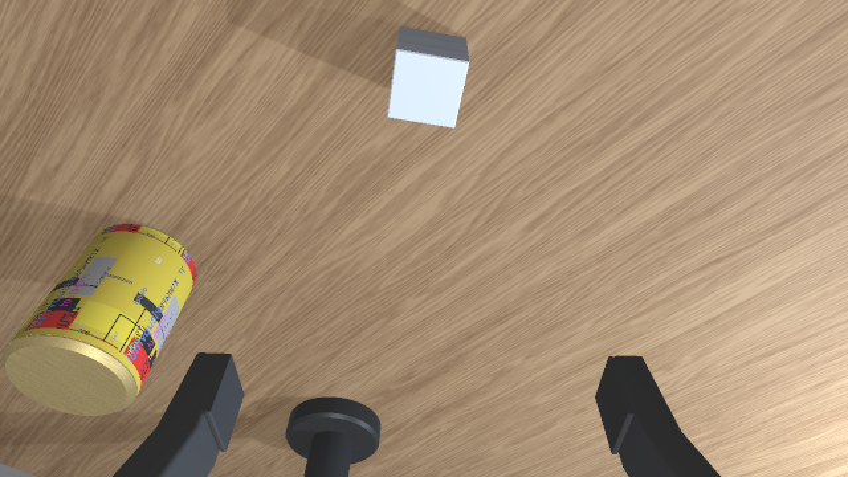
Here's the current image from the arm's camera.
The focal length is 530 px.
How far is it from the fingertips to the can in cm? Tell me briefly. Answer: Right now, the can is 25.5 centimeters from the gripper tips.
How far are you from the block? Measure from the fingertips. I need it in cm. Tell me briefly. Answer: The straight-line distance between the gripper tips and the block is 17.8 centimeters.
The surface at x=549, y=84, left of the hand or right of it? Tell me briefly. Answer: Measured against the claw, the surface at x=549, y=84 lies right.
